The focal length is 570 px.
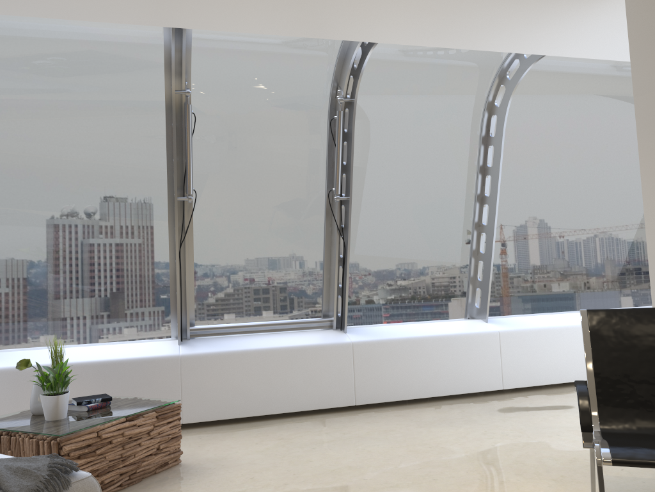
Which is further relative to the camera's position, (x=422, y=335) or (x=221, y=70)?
(x=422, y=335)

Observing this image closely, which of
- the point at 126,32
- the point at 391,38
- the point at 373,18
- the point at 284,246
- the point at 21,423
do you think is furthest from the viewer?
the point at 284,246

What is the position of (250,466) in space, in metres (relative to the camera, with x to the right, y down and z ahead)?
(-0.50, 1.44, 3.72)

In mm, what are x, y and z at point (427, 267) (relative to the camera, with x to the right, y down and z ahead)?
(1040, 223, 5893)

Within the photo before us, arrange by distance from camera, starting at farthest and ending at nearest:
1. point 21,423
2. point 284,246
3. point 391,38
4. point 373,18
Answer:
point 284,246, point 391,38, point 373,18, point 21,423

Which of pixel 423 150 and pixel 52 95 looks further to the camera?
pixel 423 150

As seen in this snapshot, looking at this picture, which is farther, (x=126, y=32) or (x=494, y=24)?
(x=126, y=32)

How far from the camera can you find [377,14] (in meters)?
3.71

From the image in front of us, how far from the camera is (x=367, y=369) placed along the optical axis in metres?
5.26

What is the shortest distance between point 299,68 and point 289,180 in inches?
39.9

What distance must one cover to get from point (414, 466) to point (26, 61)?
4142mm

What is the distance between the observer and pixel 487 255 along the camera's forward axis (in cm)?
579

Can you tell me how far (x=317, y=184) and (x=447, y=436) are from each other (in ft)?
8.27

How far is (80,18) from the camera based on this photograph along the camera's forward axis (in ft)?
11.8

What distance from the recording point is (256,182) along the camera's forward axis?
17.2 feet

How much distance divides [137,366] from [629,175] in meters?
5.52

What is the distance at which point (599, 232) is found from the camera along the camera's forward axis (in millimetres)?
6397

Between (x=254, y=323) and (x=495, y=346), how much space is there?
2.38 metres

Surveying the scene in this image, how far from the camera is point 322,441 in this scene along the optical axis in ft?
13.9

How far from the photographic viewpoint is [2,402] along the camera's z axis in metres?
4.43

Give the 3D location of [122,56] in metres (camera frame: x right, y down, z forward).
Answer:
(-1.65, -1.52, 4.57)

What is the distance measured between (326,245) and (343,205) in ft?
1.40

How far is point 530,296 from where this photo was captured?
20.7 ft
